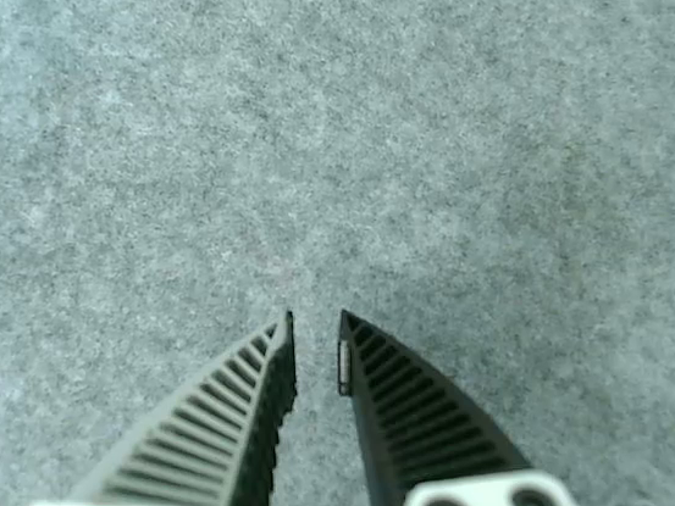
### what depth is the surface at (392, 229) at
18.6 centimetres.

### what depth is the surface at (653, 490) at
18.4 centimetres.

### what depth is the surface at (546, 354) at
18.6 centimetres.

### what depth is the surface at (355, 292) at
18.1 centimetres.

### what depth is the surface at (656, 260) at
19.9 centimetres.

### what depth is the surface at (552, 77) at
20.6 centimetres.

